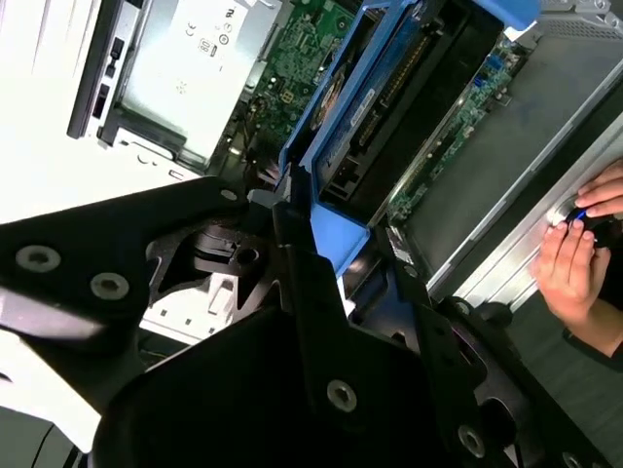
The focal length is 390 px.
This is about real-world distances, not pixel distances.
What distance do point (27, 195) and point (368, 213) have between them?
20.23 inches

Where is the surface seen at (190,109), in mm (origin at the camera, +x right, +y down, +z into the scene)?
(-91, -93, 292)

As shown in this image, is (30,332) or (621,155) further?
(621,155)

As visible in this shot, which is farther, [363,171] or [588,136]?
[588,136]

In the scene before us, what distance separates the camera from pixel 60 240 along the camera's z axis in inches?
2.73

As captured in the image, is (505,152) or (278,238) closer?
(278,238)

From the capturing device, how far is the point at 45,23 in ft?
1.287

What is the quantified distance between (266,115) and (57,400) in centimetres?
40.6

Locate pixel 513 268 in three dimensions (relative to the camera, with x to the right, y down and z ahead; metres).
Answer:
(0.309, 0.056, 0.582)

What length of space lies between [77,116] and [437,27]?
0.858 ft

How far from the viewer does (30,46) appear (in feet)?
1.319

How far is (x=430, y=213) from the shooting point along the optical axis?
1.500ft

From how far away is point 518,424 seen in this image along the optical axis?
0.091 meters

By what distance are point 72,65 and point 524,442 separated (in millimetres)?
502

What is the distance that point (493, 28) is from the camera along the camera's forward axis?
0.396 feet

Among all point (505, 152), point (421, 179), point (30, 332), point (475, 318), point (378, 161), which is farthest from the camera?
point (421, 179)

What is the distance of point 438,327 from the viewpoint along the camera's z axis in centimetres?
9.7

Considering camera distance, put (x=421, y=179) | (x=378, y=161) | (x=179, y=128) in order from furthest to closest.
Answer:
1. (x=421, y=179)
2. (x=179, y=128)
3. (x=378, y=161)

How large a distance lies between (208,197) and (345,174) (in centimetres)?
5.9

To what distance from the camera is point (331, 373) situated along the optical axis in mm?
67

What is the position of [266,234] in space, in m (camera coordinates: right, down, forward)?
(-0.012, 0.001, 0.110)

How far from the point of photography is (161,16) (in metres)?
0.259

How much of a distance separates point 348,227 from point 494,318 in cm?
57.1
